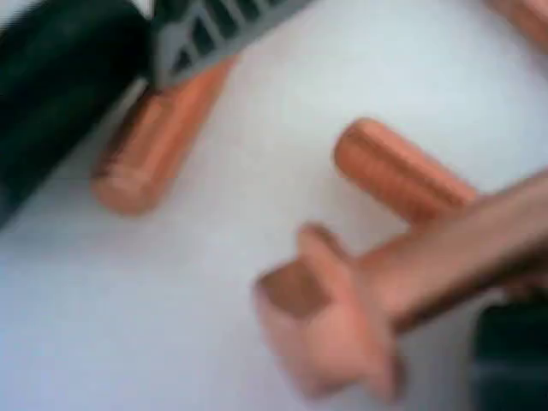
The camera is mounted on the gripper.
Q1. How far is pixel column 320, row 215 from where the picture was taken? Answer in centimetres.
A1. 14.4

